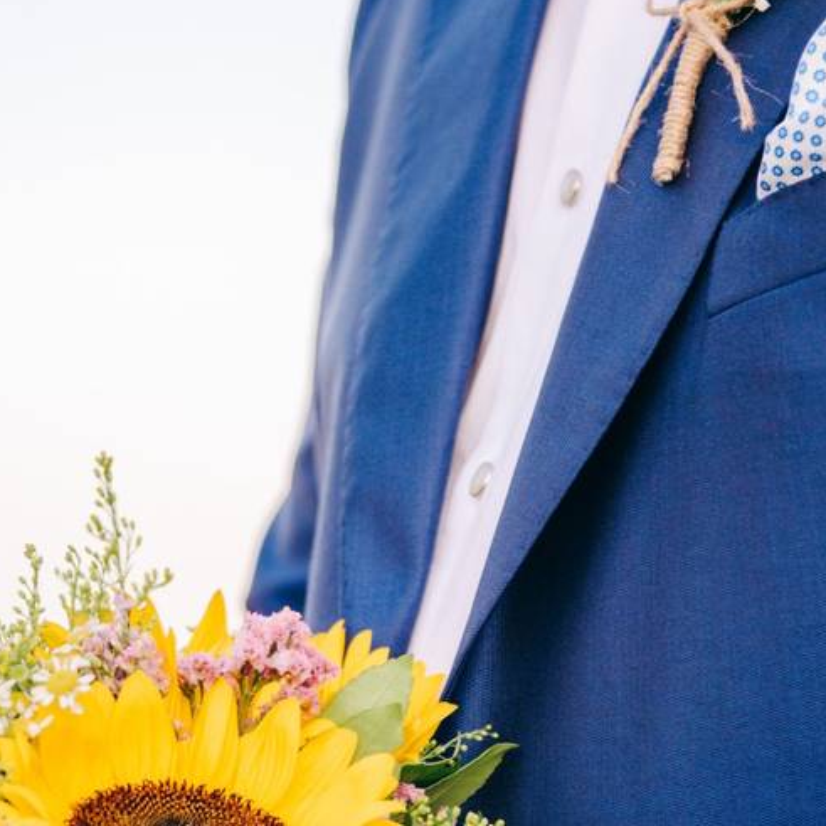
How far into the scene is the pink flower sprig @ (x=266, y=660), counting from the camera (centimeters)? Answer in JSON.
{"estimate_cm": 66.4}
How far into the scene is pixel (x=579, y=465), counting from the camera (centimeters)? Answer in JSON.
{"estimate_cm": 76.9}
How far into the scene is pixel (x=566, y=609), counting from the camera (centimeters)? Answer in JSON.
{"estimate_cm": 79.2}
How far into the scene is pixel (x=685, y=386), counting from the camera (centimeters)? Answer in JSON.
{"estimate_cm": 77.2}
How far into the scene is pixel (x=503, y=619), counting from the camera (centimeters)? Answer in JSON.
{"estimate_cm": 79.9}
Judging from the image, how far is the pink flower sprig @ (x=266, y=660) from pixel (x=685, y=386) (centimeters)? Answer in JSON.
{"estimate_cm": 17.9}
